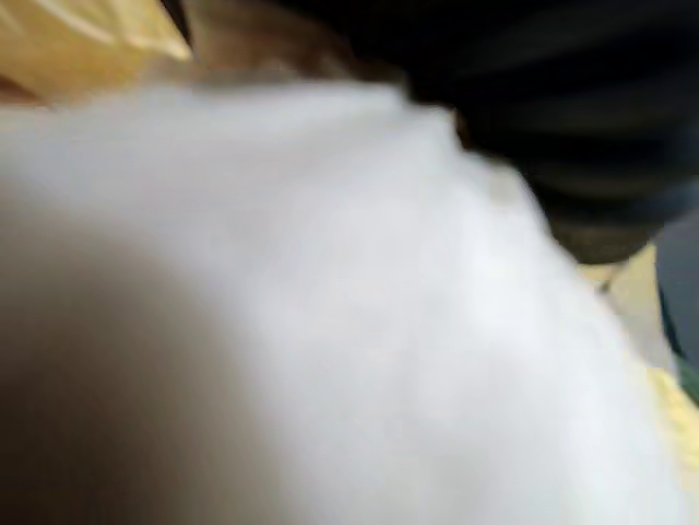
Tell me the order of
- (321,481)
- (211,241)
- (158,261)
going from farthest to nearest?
(211,241) > (158,261) > (321,481)

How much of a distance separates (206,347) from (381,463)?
0.155ft

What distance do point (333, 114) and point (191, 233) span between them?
0.146 feet

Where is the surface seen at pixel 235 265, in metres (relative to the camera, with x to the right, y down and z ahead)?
(-0.031, -0.001, 0.082)

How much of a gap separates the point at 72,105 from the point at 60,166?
1.5 cm

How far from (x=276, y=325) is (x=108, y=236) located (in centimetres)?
3.7

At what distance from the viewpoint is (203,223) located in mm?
84

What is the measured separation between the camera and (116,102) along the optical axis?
51 mm

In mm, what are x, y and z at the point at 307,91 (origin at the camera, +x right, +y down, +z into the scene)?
(-10, -34, 62)

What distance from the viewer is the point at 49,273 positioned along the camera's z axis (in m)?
0.053

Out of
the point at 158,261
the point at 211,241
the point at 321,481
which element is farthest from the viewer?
the point at 211,241

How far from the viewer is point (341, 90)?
65 millimetres

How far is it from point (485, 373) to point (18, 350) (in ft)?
0.270

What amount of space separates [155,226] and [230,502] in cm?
4.5

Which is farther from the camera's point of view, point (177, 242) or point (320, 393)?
point (177, 242)

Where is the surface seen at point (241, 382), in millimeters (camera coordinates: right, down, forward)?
(-24, 22, 66)

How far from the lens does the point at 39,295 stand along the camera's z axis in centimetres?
5.2

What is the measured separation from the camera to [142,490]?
50 millimetres

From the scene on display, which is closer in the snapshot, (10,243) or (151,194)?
(10,243)

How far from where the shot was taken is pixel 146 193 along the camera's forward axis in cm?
6.1

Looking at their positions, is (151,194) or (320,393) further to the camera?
(151,194)

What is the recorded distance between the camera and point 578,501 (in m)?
0.073

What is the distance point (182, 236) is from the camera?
0.077 m
